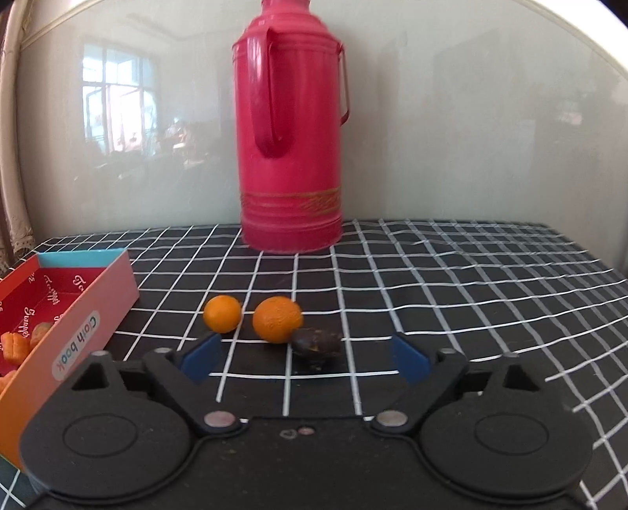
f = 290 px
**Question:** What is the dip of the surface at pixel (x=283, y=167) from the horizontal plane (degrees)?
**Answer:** 87 deg

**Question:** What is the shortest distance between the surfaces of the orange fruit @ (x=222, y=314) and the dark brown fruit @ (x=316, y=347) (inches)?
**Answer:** 2.2 in

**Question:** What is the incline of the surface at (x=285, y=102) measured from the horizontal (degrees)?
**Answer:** 89 deg

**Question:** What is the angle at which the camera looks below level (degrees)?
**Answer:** 26 deg

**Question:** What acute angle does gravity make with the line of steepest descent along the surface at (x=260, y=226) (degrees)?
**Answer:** 7 deg

